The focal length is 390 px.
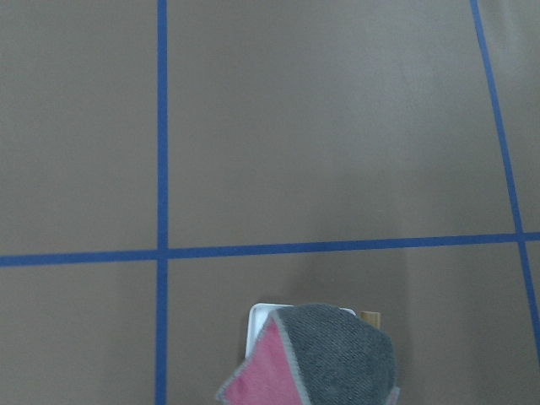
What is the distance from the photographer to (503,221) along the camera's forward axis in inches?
17.79

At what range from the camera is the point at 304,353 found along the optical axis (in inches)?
9.27

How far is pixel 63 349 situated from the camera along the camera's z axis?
0.341m

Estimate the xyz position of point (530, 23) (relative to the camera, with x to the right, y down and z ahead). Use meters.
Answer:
(0.350, -0.245, 0.525)

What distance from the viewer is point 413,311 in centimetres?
40.9

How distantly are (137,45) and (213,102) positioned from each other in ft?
0.329

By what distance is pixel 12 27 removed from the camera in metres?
0.393

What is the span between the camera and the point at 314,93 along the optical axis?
0.441m

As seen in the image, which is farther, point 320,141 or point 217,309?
point 320,141

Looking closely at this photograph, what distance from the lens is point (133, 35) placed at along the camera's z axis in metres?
0.415

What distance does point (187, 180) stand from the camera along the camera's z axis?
0.393m

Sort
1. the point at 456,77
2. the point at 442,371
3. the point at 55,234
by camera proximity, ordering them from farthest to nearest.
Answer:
1. the point at 456,77
2. the point at 442,371
3. the point at 55,234

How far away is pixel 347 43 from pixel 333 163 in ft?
0.497

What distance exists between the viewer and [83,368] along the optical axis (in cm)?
34.1

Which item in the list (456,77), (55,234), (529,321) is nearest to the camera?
(55,234)

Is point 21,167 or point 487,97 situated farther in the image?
point 487,97

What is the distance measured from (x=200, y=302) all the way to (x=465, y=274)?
0.937ft

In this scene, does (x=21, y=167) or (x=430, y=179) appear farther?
(x=430, y=179)

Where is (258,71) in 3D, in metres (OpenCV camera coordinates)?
(-0.013, -0.148, 0.434)

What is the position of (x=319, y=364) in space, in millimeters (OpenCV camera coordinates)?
(29, 96, 237)

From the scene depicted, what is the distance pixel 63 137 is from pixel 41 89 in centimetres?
5.4

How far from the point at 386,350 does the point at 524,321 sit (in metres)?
0.259

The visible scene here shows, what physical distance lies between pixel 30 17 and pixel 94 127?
137 millimetres
